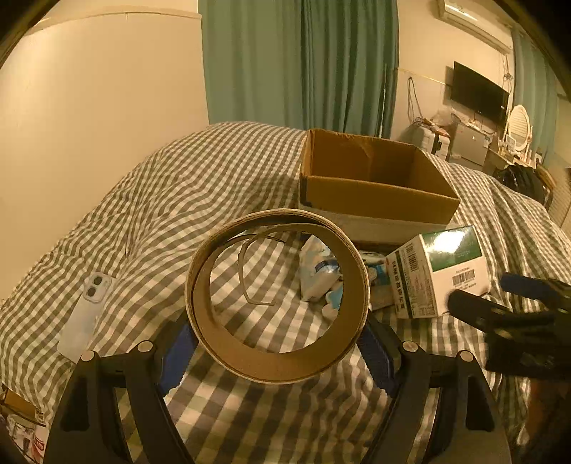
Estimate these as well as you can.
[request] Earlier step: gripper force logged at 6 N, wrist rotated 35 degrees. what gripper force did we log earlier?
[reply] 6 N
[request] i need the depth for the point at (378, 200)
No need to be exact.
[reply] approximately 23 cm
[request] Estimate the distance from the camera to the brown tape roll at (250, 363). No need to be exact.
[reply] approximately 10 cm
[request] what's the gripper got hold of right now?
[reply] a roll of brown tape
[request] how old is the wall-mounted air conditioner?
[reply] Can't tell its age from the photo.
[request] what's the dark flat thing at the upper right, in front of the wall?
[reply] a TV or monitor screen
